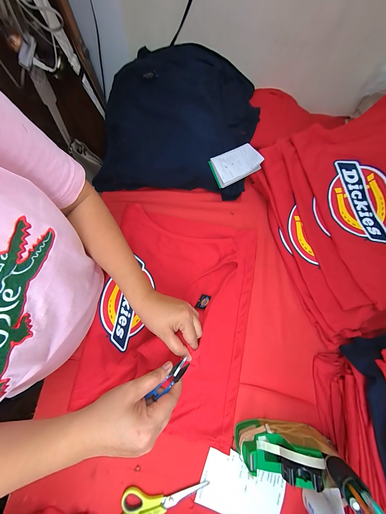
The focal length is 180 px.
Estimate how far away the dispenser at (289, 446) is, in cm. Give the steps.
Endpoints: (234, 442), (338, 456)
True size ≈ 20.7 cm
Size in pixels = √((338 − 234)² + (456 − 442)²) = 105 px
Distance = focal length × true size ÷ size in pixels = 180 × 20.7 ÷ 105 = 35.5 cm
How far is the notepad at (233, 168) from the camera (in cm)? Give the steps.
Endpoints: (213, 175), (261, 155)
True size ≈ 14.8 cm
Size in pixels = √((261 − 213)² + (175 − 155)²) = 52 px
Distance = focal length × true size ÷ size in pixels = 180 × 14.8 ÷ 52 = 51.2 cm
